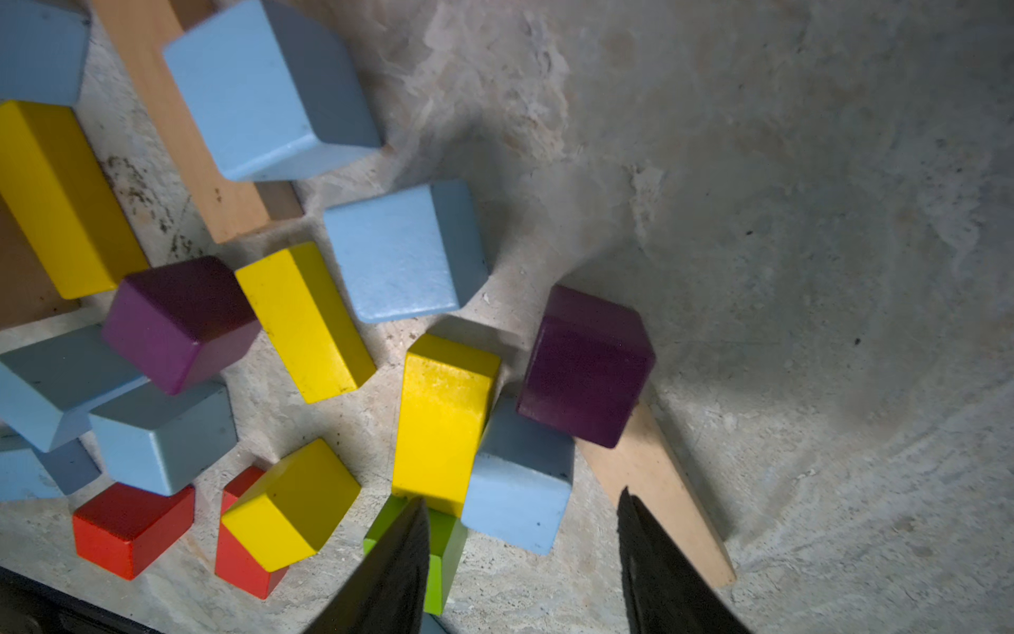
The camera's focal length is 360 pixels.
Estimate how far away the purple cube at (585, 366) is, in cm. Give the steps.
Real size: about 2.9 cm
Edge pixels: (532, 348), (643, 386)
Size in pixels = sqrt((643 - 532)^2 + (386 - 348)^2) = 117 px
Depth = focal length * real size / size in pixels = 360 * 2.9 / 117 = 8.9 cm
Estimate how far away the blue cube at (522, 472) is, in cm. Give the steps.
Real size: about 2.9 cm
Edge pixels: (476, 456), (571, 489)
Size in pixels = sqrt((571 - 476)^2 + (489 - 456)^2) = 101 px
Depth = focal length * real size / size in pixels = 360 * 2.9 / 101 = 10.3 cm
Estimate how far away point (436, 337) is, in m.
0.13
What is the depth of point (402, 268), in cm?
9.0
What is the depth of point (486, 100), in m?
0.10
